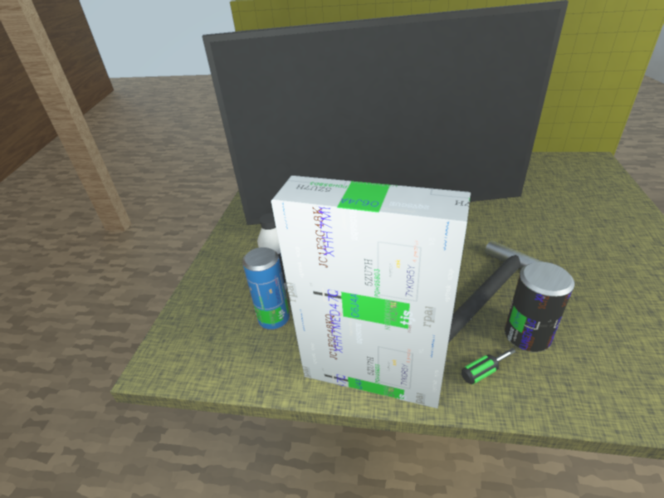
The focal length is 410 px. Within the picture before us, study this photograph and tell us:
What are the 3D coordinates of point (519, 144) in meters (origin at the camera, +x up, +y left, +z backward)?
(0.179, -0.322, -0.711)

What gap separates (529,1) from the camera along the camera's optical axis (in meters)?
0.89

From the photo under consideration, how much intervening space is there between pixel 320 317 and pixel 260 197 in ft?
1.01

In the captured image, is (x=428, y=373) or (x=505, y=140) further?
(x=505, y=140)

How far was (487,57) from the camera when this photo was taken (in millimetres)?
619

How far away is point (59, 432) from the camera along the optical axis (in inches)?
58.17

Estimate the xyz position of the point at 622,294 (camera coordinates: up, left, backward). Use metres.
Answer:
(-0.074, -0.477, -0.679)

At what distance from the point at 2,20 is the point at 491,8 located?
84.73 inches

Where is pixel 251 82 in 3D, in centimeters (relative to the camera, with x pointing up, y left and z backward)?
(24.6, 11.8, -61.3)

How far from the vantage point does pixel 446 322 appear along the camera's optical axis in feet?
1.46

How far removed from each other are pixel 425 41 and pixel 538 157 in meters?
0.62

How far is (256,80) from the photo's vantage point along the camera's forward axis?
0.61 m

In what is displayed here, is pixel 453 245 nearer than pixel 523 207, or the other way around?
pixel 453 245

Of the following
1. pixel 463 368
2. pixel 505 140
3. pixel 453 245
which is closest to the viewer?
pixel 453 245

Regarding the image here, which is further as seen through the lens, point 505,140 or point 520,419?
point 505,140

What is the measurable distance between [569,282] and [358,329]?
0.29 meters

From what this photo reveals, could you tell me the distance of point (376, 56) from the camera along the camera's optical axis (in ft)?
1.98

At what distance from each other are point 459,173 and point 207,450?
1219 millimetres

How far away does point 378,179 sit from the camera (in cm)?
73.0

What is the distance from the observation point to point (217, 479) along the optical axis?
131.1cm

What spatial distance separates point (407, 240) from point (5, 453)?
173.5cm

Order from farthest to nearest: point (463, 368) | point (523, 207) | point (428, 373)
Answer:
point (523, 207) > point (463, 368) > point (428, 373)

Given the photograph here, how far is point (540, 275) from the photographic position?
1.812 ft
